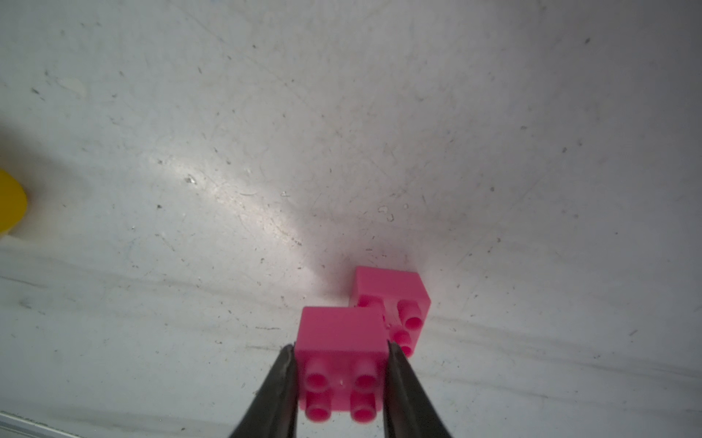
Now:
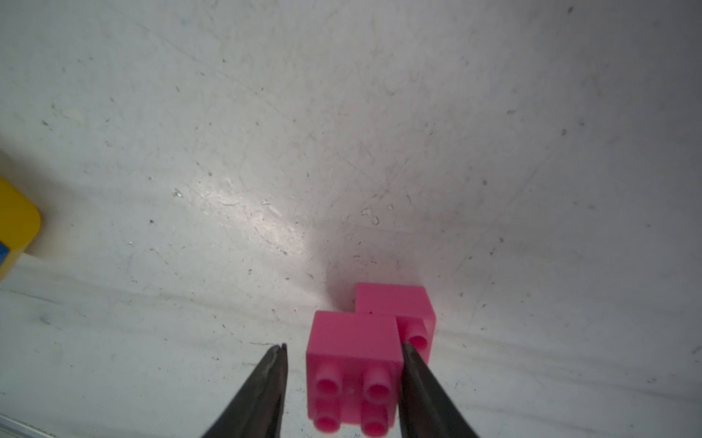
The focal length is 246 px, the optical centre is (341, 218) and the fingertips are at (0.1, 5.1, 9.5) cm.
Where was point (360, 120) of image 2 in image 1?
[388, 122]
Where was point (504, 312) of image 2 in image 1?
[492, 302]
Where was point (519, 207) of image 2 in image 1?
[518, 212]
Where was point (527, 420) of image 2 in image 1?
[497, 390]
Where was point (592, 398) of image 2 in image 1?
[550, 371]
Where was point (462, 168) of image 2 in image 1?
[474, 175]
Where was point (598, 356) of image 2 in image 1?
[561, 338]
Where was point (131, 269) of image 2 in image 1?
[132, 255]
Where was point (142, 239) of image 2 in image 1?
[147, 224]
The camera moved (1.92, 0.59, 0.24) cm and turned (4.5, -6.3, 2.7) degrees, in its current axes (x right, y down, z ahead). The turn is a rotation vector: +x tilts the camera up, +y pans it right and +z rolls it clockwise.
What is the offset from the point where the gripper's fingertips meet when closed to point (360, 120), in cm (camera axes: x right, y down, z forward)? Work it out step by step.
Same point in image 1: (388, 122)
Lens distortion: small
With the camera's turn undone = (388, 122) rotated by (-4.5, 6.3, -2.7) degrees = (411, 139)
Parallax in x = 411 − 360 = 51 px
Pixels from centre = 411 − 341 = 70 px
Depth = (focal length × move right − pixels from centre × move ahead) / parallax = (246 × 1.92 − 70 × 0.24) / 51 = (472.32 − 16.8) / 51 = 455.52 / 51 = 8.9 cm
Right of the camera ≈ 0.7 cm
Down from the camera ≈ -3.3 cm
Offset = (right, down, depth) − fingertips = (0.7, -3.3, 8.9) − (0.1, 5.1, 9.5) = (0.6, -8.4, -0.6) cm
If I closed now, would that point be between the fingertips? no
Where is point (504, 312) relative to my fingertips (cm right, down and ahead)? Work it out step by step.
Same point in image 1: (492, 302)
Lens distortion: small
With the camera's turn undone = (492, 302) rotated by (-4.5, 6.3, -2.7) degrees = (543, 323)
Parallax in x = 543 − 504 = 39 px
Pixels from centre = 543 − 341 = 202 px
Depth = (focal length × move right − pixels from centre × move ahead) / parallax = (246 × 1.92 − 202 × 0.24) / 39 = (472.32 − 48.48) / 39 = 423.84 / 39 = 10.9 cm
Right of the camera ≈ 7.3 cm
Down from the camera ≈ 3.9 cm
Offset = (right, down, depth) − fingertips = (7.3, 3.9, 10.9) − (0.1, 5.1, 9.5) = (7.2, -1.2, 1.4) cm
If I closed now, would that point be between the fingertips? no
